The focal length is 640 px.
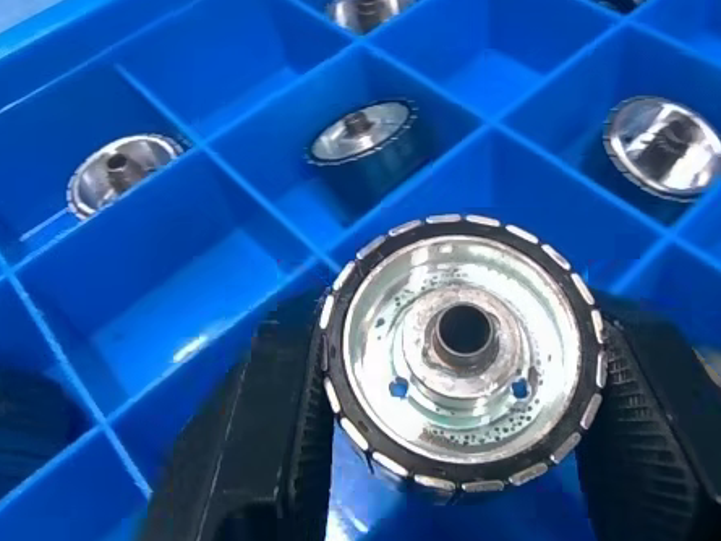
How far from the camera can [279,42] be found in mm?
204

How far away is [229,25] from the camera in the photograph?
0.618 ft

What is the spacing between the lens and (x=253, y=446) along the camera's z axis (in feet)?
0.211

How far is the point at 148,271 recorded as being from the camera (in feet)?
0.562

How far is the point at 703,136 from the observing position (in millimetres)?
153

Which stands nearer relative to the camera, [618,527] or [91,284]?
[618,527]

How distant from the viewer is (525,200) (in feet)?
0.517

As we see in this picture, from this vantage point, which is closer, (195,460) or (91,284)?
(195,460)

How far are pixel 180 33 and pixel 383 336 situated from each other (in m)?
0.135

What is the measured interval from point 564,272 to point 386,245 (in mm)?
24

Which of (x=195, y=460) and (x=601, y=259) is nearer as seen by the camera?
(x=195, y=460)

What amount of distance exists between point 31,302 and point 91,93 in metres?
0.062

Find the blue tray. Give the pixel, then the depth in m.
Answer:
(185, 298), 0.174 m

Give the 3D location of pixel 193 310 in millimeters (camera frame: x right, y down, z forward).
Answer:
(-44, 10, 172)

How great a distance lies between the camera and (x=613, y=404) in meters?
0.077

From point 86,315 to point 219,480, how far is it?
0.391 feet

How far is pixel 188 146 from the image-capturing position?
0.555 ft

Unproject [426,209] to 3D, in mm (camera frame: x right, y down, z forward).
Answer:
(16, -14, 151)
